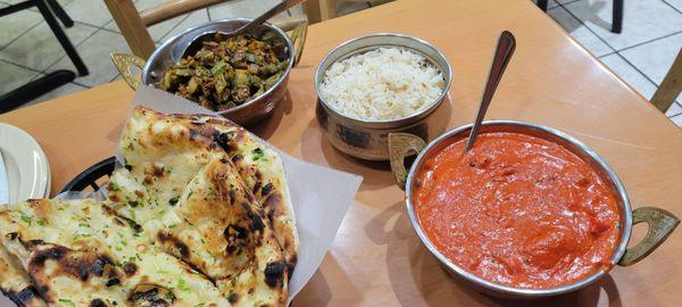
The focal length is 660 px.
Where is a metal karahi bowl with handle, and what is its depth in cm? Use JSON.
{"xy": [573, 146], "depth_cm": 49.3}
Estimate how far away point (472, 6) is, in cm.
74.0
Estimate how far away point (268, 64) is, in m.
0.64
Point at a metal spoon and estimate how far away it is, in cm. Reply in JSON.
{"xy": [492, 81], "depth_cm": 49.8}
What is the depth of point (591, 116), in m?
0.60
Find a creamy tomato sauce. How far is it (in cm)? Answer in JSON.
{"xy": [516, 210], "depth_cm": 46.7}
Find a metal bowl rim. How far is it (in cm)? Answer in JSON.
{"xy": [502, 287], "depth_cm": 42.5}
